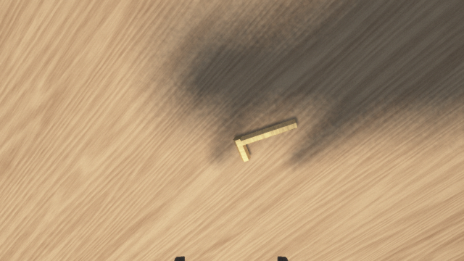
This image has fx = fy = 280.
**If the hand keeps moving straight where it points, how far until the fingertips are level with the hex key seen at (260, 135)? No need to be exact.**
Close to 5 cm.

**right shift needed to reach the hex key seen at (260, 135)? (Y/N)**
Y

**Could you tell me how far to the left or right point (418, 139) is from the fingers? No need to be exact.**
My estimate is 10 cm to the right.

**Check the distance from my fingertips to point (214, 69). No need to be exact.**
9 cm in a straight line.

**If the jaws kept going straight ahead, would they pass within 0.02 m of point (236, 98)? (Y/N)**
N

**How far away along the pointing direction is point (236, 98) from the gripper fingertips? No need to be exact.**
5 cm more.

